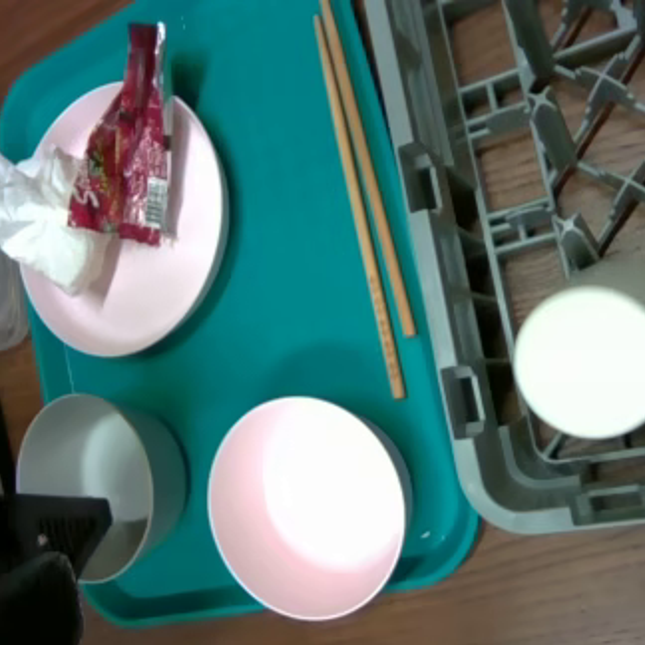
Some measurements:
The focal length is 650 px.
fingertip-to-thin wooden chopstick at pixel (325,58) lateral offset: Left by 3.8 cm.
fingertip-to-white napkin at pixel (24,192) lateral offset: Left by 24.5 cm.
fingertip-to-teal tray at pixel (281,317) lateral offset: Left by 6.7 cm.
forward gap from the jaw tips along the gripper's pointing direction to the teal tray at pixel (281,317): 30.8 cm.
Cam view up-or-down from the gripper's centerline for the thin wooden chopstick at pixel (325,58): Up.
